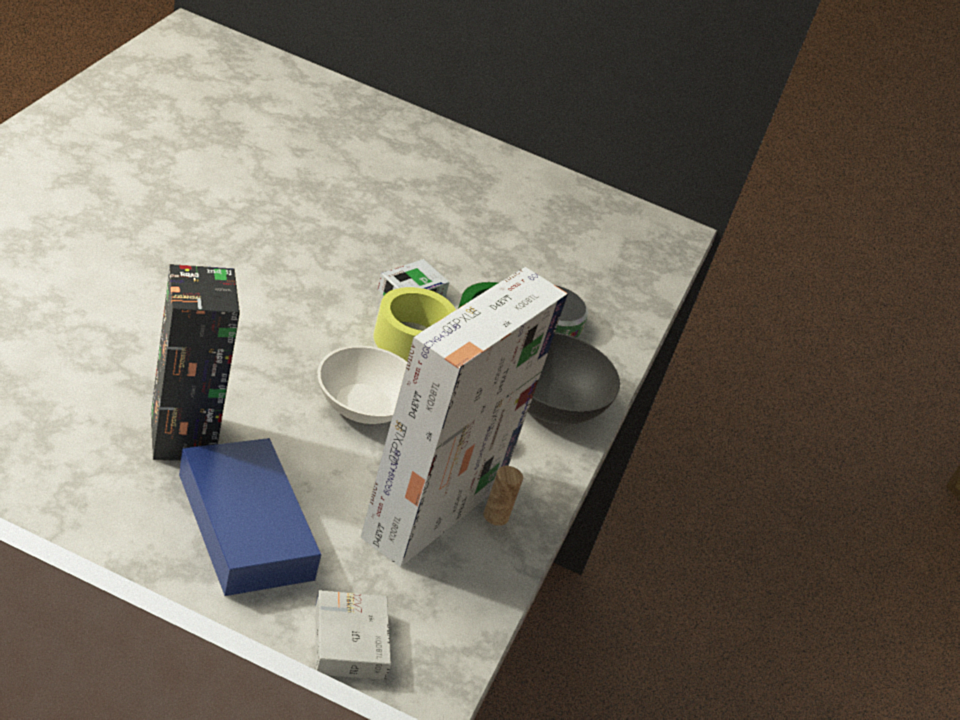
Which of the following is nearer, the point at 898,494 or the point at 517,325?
the point at 517,325

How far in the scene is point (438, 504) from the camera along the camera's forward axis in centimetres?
152.8

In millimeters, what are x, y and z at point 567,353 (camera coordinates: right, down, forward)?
(111, -8, 1841)

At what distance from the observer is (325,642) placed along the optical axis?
1406 mm

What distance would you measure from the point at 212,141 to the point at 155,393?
0.613 metres

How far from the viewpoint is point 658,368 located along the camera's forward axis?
7.868 feet

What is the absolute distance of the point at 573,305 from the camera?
1.920 meters

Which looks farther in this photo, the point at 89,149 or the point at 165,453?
the point at 89,149

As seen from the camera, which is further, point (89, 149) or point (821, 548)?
point (821, 548)

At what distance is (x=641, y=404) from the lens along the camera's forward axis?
2.450 meters

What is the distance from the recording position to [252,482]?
1525 millimetres

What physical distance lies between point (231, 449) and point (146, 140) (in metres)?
0.667

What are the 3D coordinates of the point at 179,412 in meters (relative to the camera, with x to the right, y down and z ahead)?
(-0.318, 0.056, 1.535)

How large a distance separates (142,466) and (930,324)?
260.3 cm

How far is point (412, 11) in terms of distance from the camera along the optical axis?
7.260 ft

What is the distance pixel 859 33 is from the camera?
502.0cm

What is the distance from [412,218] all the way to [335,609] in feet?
2.492

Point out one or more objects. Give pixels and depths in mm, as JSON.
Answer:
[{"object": "cylinder", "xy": [503, 495], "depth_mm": 1592}, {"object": "box", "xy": [460, 412], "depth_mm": 1431}]
